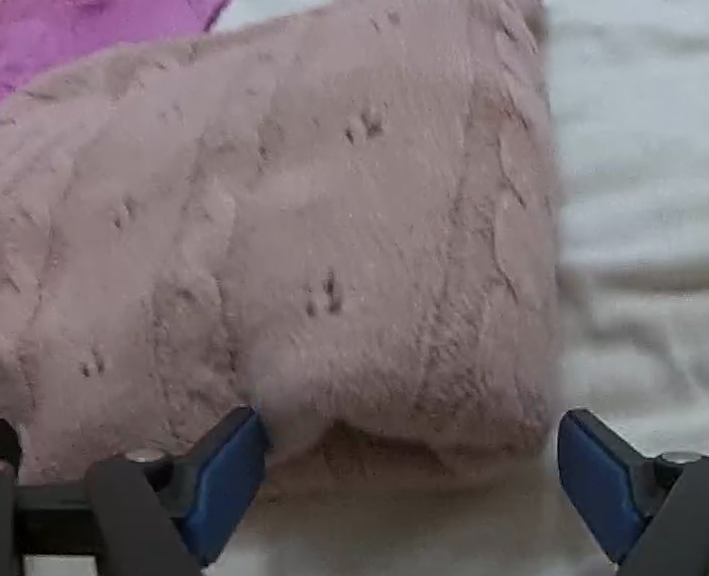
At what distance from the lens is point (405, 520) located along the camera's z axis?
0.169 meters

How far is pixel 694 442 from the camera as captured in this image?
15.4cm

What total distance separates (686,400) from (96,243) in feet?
0.558

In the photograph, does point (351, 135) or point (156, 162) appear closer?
point (351, 135)

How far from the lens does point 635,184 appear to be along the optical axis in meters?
0.202

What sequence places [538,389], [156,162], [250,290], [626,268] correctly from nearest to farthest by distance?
[538,389]
[250,290]
[626,268]
[156,162]

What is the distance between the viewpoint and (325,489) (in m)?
0.165

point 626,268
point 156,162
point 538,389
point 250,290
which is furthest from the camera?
point 156,162

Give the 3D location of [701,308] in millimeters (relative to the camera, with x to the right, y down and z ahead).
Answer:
(87, 6, 172)

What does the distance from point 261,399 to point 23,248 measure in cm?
11.8

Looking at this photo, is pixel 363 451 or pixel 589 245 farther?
pixel 589 245

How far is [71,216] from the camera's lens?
22.6cm

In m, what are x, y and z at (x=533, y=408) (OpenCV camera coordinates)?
(0.036, 0.025, 0.145)

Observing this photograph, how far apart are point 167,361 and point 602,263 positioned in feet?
0.379

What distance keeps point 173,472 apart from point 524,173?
108mm

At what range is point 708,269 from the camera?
17.7 centimetres

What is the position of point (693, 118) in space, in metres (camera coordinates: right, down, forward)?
(0.109, -0.054, 0.215)

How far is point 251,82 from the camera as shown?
22.5 centimetres

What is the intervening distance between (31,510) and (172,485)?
0.021 metres

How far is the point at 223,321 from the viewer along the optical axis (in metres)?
0.169

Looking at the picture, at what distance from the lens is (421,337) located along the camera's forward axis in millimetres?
142

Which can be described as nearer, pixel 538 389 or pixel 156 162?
pixel 538 389

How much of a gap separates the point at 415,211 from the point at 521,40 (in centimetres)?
8.7
